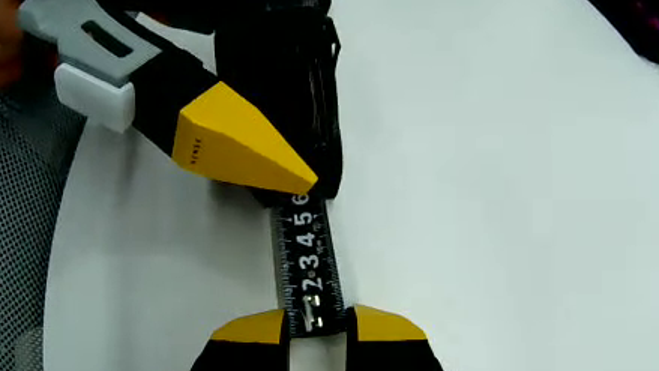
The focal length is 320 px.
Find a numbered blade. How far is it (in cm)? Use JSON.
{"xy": [306, 268], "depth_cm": 12.8}
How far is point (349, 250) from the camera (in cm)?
14.3
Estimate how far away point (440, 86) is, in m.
0.196
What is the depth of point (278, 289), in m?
0.136
